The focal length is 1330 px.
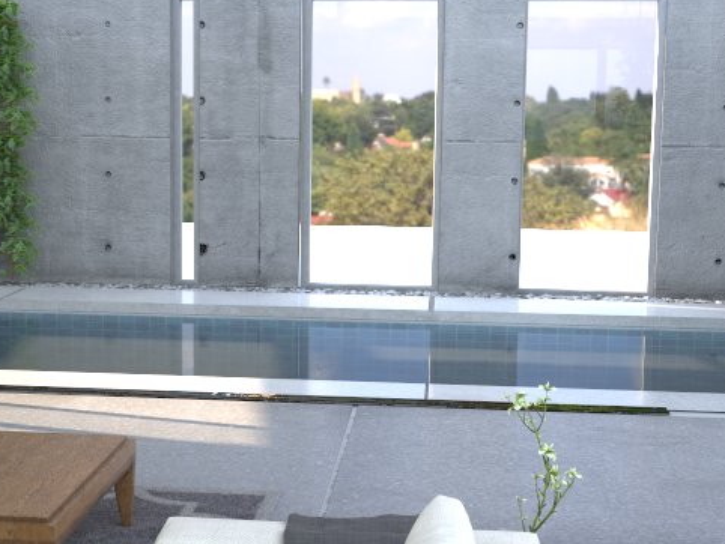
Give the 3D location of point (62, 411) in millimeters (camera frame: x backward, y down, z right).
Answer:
(-6736, 710, -1533)

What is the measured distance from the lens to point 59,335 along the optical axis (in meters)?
9.25

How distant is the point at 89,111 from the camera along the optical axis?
11.2 metres

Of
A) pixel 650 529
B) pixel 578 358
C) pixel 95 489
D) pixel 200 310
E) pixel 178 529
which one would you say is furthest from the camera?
pixel 200 310

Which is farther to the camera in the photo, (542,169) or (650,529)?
(542,169)

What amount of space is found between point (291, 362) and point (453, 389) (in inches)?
54.4

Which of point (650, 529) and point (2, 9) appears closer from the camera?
point (650, 529)

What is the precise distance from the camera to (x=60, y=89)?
1117cm

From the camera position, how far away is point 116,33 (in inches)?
436

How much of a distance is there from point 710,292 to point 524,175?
1787 millimetres

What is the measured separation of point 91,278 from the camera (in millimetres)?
11356

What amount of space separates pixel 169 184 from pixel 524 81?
3.06 metres

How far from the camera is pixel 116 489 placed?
4.86m

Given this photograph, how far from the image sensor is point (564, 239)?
11.1m

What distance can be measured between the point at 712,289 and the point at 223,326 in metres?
4.08

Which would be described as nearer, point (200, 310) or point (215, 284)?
point (200, 310)

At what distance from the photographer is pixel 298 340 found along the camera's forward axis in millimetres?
9243

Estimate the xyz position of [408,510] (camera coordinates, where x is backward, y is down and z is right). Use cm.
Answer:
(-521, 93, 18)

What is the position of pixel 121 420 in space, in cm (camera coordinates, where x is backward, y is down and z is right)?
(-657, 74, -120)

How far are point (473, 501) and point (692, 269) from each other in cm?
617

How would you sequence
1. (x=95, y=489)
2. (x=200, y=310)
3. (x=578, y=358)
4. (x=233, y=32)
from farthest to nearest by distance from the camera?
(x=233, y=32) > (x=200, y=310) > (x=578, y=358) > (x=95, y=489)

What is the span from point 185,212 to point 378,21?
2275 mm

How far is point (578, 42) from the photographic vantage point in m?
10.9
